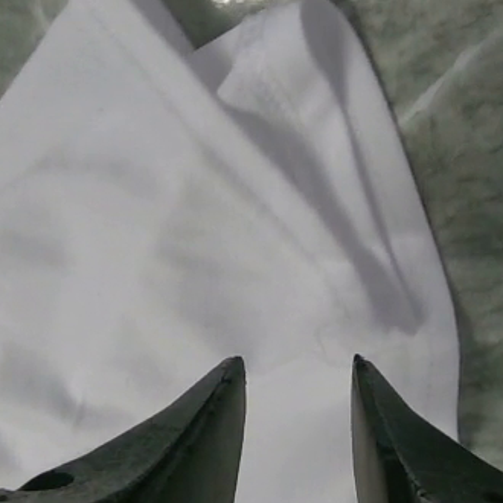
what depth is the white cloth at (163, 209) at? 0.180 m
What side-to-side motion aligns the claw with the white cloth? 0.041 m to the left
